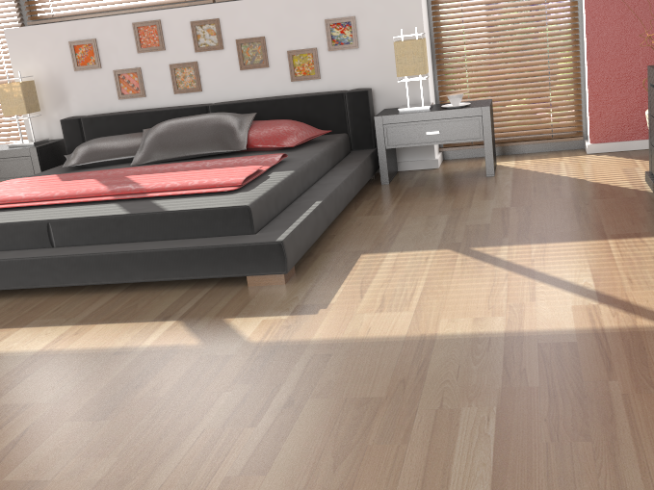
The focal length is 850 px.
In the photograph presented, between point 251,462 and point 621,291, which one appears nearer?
point 251,462

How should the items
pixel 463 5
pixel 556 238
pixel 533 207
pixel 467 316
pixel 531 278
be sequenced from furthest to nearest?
pixel 463 5
pixel 533 207
pixel 556 238
pixel 531 278
pixel 467 316

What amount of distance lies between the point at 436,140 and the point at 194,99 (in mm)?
1765

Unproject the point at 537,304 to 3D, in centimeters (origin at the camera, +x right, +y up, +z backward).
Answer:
(72, -20, -287)

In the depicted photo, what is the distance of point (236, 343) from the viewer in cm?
288

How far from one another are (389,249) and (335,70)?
7.17 feet

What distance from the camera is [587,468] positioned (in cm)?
183

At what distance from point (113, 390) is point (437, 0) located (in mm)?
3922

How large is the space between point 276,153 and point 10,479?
3.08 metres

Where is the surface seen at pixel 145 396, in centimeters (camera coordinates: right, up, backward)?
(-53, -45, -254)

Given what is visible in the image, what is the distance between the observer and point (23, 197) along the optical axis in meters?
4.19

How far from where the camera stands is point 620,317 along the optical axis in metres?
2.66

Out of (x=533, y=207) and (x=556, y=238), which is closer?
(x=556, y=238)

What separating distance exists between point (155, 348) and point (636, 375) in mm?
1565

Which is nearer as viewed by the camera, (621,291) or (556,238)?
(621,291)

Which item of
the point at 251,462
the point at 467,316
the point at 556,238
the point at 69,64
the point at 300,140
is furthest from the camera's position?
the point at 69,64

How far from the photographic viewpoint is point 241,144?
200 inches

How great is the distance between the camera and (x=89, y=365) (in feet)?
9.35

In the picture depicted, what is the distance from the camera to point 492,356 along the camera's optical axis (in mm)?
2488

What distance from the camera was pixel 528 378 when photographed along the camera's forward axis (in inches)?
90.9

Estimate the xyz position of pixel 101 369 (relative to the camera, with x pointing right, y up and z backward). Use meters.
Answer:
(-0.73, -0.40, -2.80)

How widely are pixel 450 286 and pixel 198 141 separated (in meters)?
2.40

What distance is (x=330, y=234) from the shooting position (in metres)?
4.21
